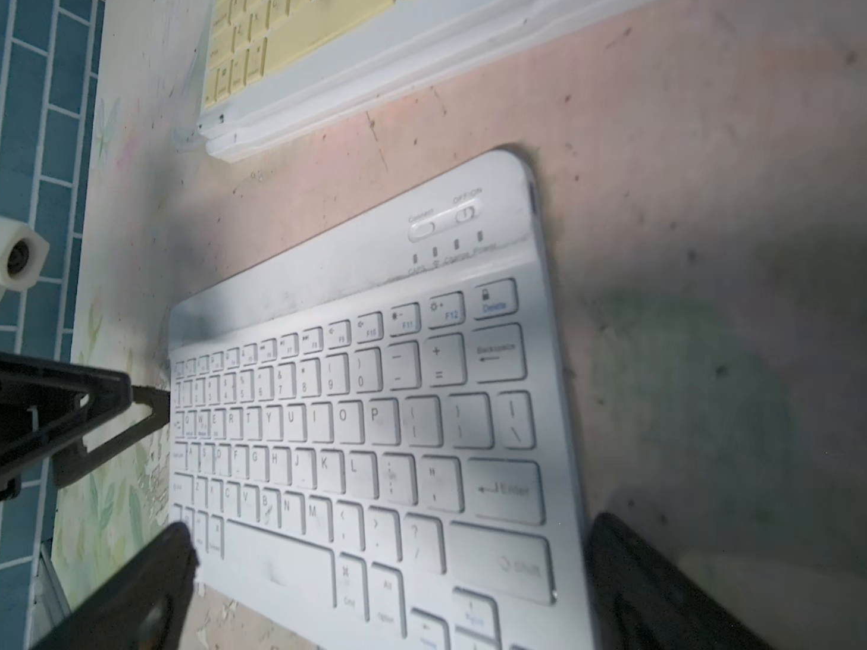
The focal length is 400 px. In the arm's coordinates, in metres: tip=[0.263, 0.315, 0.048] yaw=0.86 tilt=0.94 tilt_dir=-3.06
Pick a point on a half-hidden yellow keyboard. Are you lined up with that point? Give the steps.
Half-hidden yellow keyboard: at (345, 19)
Where the gripper would land if lowered straight down: (461, 502)
Gap right in the picture ≈ -0.033 m
Gap up in the picture ≈ 0.158 m
Picture right, in the arm's axes = (cos(yaw), sin(yaw)) = (cos(0.86), sin(0.86)) = (0.652, 0.758)
Picture up, in the arm's axes = (-sin(yaw), cos(yaw)) = (-0.758, 0.652)
Move = gap right · picture right + gap up · picture up = -0.033 · (0.652, 0.758) + 0.158 · (-0.758, 0.652) = (-0.141, 0.078) m
Goal = tip + move = (0.263, 0.315) + (-0.141, 0.078) = (0.122, 0.393) m
Distance to move = √((-0.141)² + 0.078²) = 0.161 m
Lined up (within 0.02 m)? 0.161 ≥ 0.02, so no
